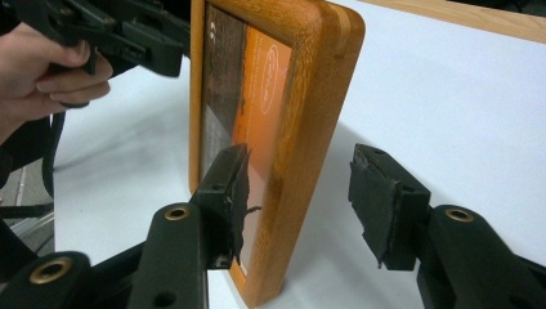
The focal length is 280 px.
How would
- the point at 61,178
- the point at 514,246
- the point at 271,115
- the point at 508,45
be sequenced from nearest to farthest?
the point at 271,115 < the point at 514,246 < the point at 508,45 < the point at 61,178

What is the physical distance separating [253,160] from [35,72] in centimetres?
20.2

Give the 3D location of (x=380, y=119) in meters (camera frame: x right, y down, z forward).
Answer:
(0.103, -0.034, 0.267)

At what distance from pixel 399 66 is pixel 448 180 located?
15.9 centimetres

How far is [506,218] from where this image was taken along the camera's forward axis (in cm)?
18.3

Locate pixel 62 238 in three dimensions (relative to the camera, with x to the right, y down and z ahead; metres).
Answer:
(-0.199, 0.080, 0.263)

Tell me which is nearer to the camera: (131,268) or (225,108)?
(131,268)

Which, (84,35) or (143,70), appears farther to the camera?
(143,70)

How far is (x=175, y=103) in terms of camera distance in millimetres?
375

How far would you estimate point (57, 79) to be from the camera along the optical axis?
0.726 ft

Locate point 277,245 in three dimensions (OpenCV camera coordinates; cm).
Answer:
(0.2, 4.2, 12.9)

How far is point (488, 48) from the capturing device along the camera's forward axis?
300mm

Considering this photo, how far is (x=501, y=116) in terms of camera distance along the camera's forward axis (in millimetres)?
236

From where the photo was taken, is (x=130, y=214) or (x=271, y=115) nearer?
(x=271, y=115)

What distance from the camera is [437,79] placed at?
286 millimetres

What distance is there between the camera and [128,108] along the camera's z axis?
397 millimetres

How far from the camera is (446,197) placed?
0.661ft

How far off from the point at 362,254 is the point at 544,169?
14.4cm

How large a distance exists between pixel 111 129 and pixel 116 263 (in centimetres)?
36.3

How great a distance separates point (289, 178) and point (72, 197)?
11.89 inches

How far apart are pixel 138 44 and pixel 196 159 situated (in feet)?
0.278

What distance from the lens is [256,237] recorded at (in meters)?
0.132

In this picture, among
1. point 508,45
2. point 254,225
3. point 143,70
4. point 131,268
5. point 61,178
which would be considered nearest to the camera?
point 131,268
